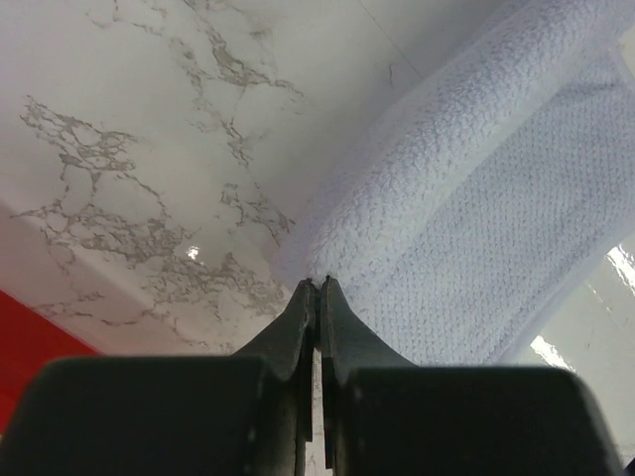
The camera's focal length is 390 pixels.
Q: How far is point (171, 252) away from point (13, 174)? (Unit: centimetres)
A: 7.9
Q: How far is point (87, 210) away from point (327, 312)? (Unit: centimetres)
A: 14.8
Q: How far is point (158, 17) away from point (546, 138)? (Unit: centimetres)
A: 22.3
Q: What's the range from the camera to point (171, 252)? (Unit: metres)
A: 0.204
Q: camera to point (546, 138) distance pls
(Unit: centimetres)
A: 23.3
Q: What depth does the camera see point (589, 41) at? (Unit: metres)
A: 0.174
